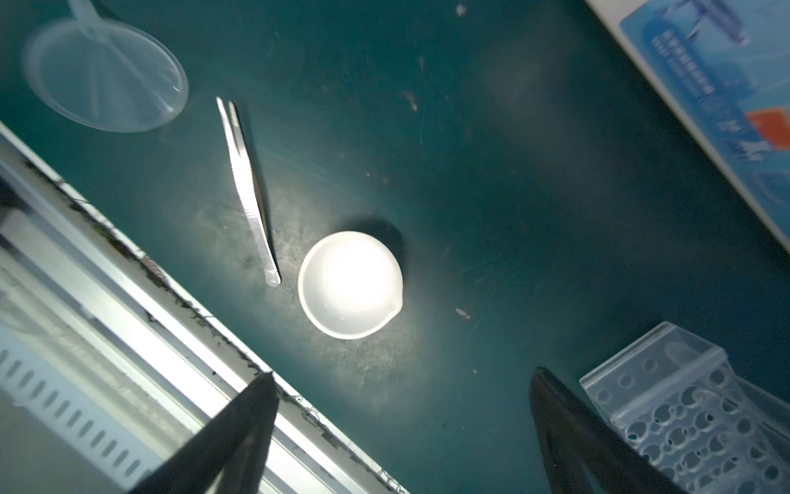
From the fingertips, the distance to the white bowl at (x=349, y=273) comes to 95 mm.
